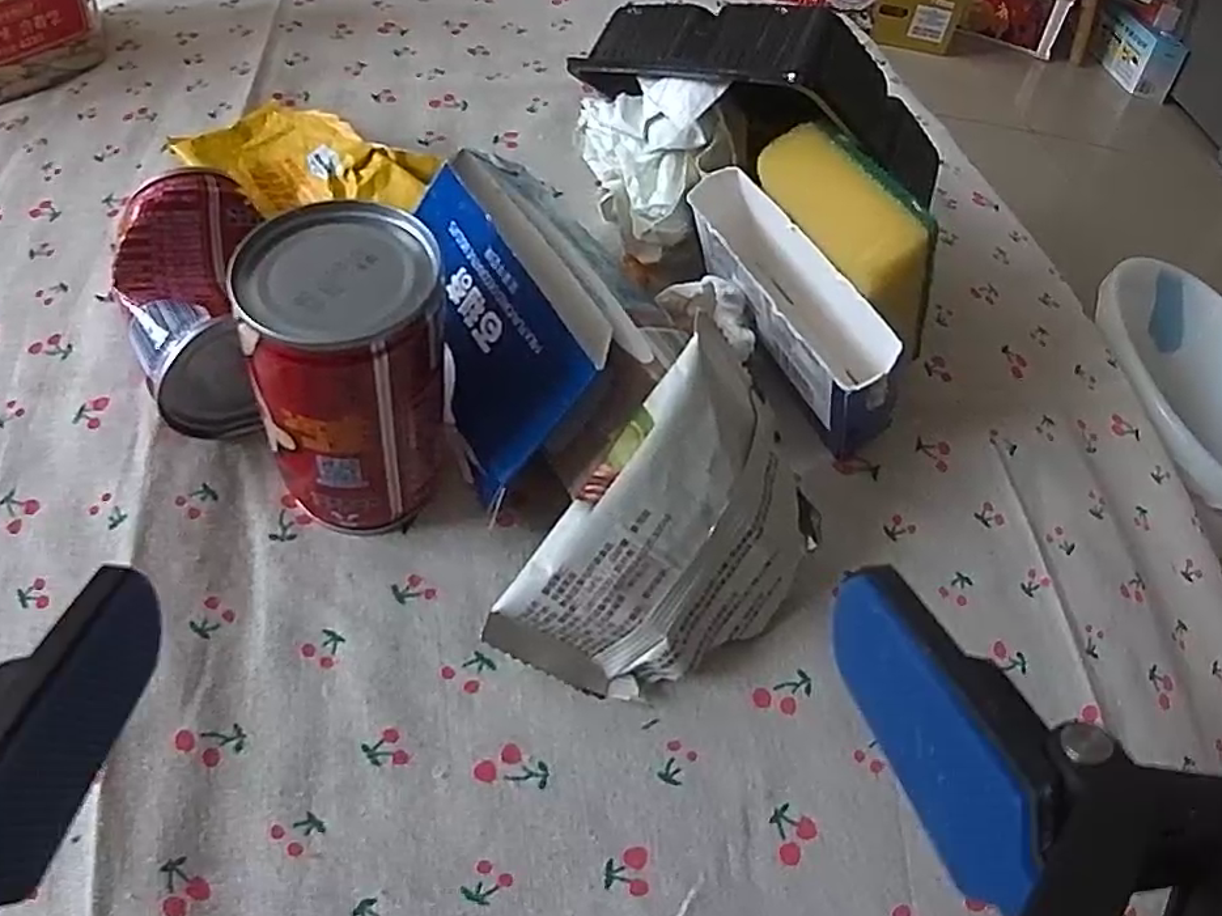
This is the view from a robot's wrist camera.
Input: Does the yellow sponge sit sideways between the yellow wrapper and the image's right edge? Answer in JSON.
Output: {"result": "yes"}
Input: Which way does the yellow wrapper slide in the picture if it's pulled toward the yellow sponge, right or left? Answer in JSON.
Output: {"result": "right"}
